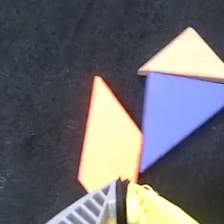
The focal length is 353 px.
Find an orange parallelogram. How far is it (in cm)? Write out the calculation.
Position in the image: (109, 137)
Edges: (83, 133), (141, 142)
Span in the image = sqrt((141 - 83)^2 + (142 - 133)^2) = 59 px
Actual span ≈ 2.6 cm
Depth = focal length * actual span / span in the image = 353 * 2.6 / 59 = 15.6 cm
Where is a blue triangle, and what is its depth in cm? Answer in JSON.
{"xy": [176, 113], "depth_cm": 16.6}
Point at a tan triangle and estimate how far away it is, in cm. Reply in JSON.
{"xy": [188, 59], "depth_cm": 17.0}
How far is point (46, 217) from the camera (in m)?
0.157
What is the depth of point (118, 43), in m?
0.173
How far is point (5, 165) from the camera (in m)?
0.157
